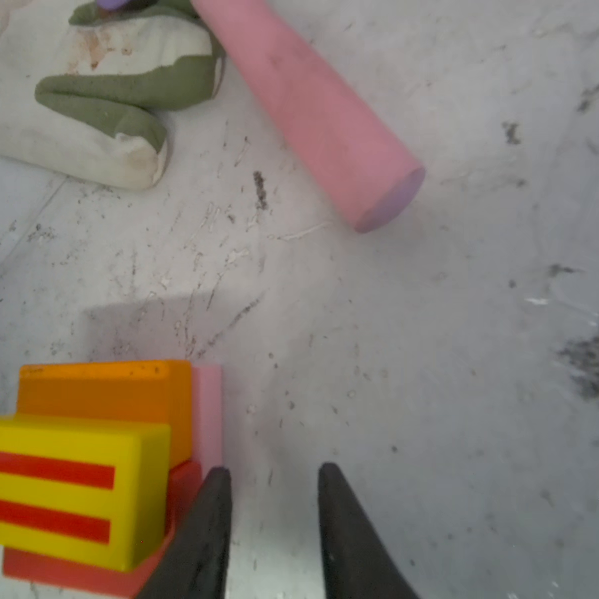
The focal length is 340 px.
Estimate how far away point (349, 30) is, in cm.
12.8
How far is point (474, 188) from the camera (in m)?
0.108
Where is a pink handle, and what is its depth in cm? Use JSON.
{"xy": [358, 158], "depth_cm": 9.4}
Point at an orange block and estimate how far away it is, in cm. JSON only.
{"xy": [135, 392], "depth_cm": 9.8}
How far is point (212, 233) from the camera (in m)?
0.132
